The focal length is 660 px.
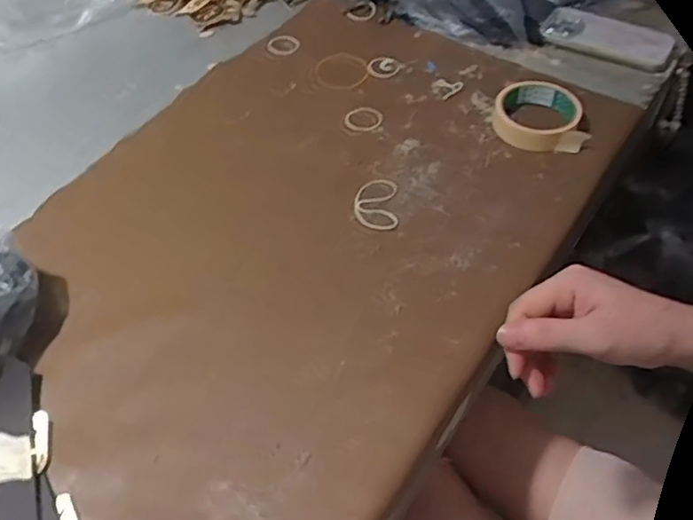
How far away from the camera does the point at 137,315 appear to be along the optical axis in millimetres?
618

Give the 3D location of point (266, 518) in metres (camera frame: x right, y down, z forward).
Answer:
(-0.057, 0.183, 0.465)

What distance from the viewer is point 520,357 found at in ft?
1.439

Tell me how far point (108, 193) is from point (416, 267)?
34.4 centimetres

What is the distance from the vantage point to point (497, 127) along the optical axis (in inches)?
28.39

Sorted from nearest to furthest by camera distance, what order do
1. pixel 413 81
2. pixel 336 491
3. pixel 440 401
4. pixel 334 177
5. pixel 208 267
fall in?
1. pixel 336 491
2. pixel 440 401
3. pixel 208 267
4. pixel 334 177
5. pixel 413 81

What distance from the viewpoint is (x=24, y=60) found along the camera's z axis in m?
0.858

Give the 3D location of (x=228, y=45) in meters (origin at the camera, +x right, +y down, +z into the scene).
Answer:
(-0.156, -0.283, 0.869)

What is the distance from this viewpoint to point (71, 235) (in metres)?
0.655

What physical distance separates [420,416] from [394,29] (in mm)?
545

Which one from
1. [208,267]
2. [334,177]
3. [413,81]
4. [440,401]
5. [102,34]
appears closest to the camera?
[440,401]

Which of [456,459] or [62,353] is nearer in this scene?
[62,353]

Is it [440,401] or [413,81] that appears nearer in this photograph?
[440,401]

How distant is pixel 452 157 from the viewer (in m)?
0.701

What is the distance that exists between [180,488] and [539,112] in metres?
0.537

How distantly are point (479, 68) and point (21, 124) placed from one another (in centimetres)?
55.7

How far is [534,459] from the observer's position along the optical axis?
695mm

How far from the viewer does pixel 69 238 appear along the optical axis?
652 mm

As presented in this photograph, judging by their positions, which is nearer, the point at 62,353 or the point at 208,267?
the point at 62,353

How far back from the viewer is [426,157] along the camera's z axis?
0.702 metres

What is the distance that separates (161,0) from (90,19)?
105 mm

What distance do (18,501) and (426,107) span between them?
55.9cm

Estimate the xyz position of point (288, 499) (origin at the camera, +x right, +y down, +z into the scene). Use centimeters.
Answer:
(-4.1, 17.2, 47.2)
